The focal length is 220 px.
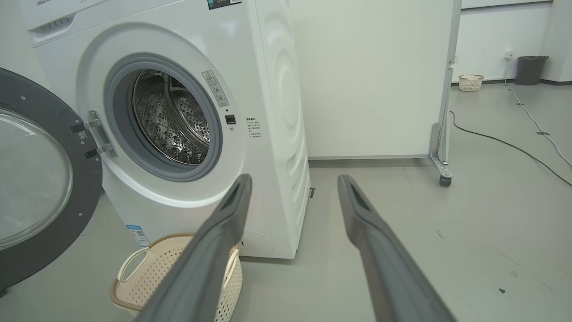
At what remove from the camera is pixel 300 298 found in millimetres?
625

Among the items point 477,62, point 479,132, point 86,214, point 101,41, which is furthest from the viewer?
point 477,62

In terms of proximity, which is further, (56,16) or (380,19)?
(380,19)

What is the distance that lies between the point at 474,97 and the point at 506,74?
3.134 ft

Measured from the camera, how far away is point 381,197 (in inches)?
38.76

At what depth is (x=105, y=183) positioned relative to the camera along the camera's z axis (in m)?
0.728

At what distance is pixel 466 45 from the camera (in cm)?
246.5

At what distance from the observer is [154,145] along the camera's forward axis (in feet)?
2.399

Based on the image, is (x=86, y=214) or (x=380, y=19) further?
(x=380, y=19)

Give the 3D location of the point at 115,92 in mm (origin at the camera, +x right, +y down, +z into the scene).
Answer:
(-442, -223, 579)

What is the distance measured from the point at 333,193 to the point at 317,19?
0.768 m

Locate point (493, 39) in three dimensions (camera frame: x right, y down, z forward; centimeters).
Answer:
(246.5, -158.7, 235.9)

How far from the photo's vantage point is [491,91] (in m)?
2.204

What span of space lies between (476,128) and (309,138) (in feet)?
4.202

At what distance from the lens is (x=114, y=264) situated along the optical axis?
0.847 meters

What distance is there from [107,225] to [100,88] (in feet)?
2.740

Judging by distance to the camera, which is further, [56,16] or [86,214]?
[86,214]

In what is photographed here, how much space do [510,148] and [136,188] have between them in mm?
1837

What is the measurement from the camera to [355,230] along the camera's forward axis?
0.089m

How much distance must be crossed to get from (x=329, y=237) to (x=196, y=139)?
575 mm

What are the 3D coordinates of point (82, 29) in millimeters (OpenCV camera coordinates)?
(-461, -342, 490)

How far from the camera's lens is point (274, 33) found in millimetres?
553

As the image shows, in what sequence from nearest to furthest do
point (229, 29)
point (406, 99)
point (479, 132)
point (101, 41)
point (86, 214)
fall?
point (229, 29) < point (101, 41) < point (86, 214) < point (406, 99) < point (479, 132)
